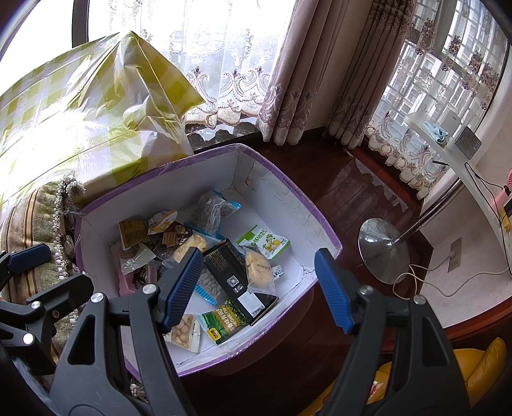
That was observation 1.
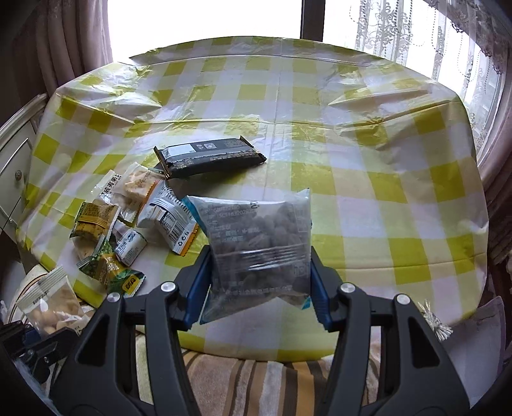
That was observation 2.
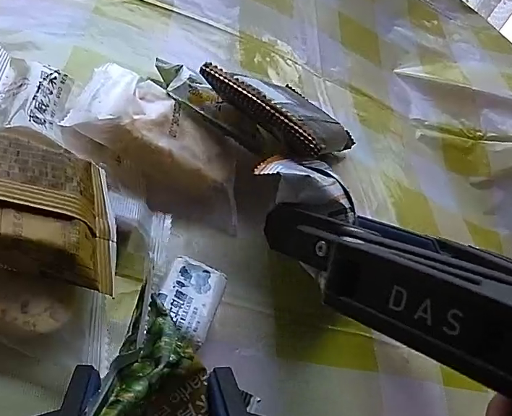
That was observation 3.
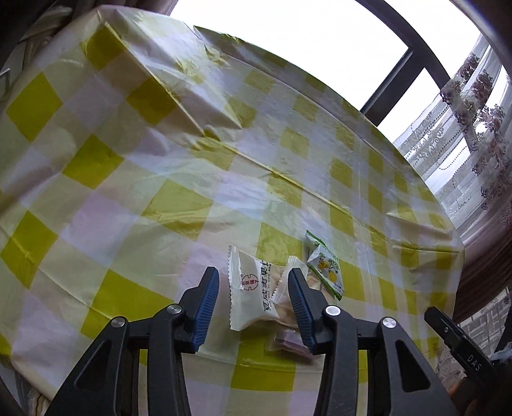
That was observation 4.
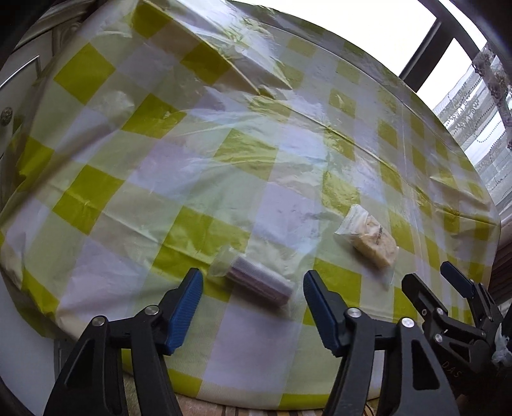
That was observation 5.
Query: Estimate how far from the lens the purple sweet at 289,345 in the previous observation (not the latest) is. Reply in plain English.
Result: Around 5.3 in.
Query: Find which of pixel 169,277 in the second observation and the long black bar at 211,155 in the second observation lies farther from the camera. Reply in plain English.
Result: The long black bar at 211,155 in the second observation is further away.
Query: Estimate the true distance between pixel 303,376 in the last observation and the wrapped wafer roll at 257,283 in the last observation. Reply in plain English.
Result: About 3.2 in apart.
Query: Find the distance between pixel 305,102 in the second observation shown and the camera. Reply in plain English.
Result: Estimated at 13.9 in.
